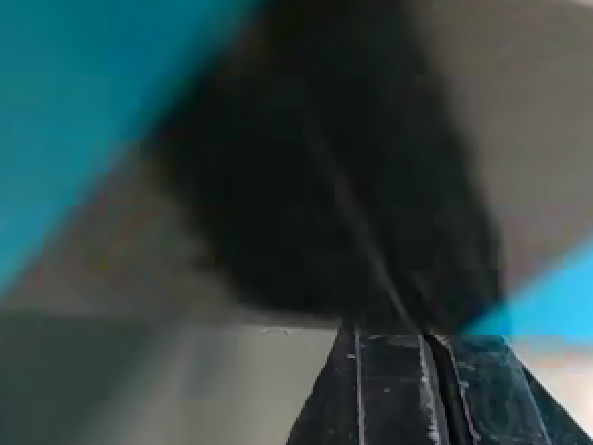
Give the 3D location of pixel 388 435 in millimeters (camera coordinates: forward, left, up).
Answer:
(64, -8, -17)

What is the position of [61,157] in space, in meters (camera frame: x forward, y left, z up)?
(0.065, 0.018, 0.005)

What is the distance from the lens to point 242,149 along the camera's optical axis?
68 millimetres

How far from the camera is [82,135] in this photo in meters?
0.065

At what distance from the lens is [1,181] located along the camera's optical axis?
65mm

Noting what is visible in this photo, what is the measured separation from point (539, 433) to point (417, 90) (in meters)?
0.031

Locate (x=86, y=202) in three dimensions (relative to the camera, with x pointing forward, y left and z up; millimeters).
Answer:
(68, 17, 2)

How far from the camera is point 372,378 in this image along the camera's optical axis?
0.071m

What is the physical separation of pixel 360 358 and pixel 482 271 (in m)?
0.014

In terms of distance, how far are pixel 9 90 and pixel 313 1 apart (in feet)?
0.078

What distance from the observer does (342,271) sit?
0.072 metres

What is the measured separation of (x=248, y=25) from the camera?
6.3 cm

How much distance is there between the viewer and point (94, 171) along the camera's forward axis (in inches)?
2.61

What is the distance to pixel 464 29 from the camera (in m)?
0.063

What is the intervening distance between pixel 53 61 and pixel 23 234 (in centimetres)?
1.5

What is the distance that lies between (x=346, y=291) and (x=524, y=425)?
2.0 centimetres

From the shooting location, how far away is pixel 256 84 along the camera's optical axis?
0.064 m
